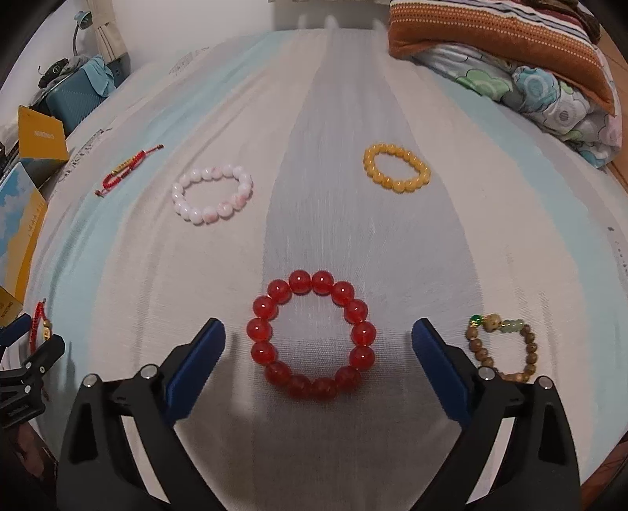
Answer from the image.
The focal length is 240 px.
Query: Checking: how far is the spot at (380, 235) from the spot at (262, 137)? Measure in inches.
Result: I'd say 6.7 inches.
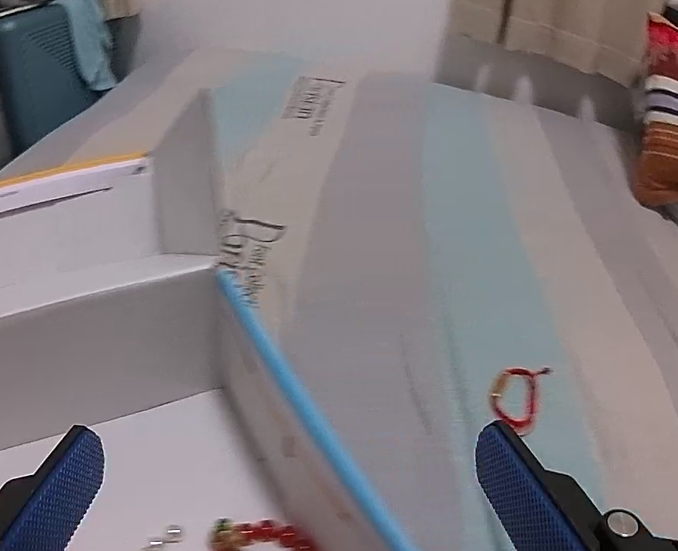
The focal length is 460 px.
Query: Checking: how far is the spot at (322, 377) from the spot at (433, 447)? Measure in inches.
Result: I'd say 4.4 inches.
